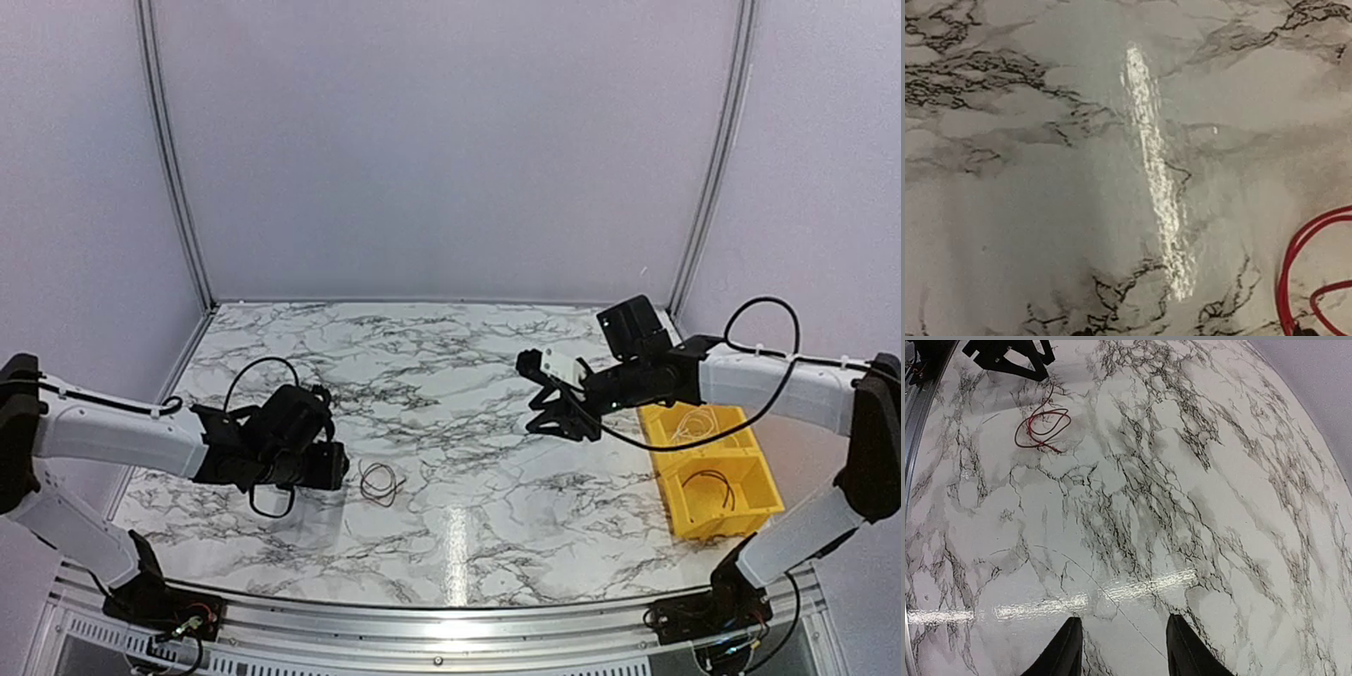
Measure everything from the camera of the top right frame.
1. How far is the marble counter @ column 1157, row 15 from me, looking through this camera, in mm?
151 mm.
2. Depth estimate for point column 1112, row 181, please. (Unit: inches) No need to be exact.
6 in.
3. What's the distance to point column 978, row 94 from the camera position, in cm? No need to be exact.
14 cm.
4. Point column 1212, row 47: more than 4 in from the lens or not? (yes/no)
Yes.
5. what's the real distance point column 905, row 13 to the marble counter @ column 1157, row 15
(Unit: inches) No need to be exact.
4 in.
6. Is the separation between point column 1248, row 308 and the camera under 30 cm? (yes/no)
Yes.
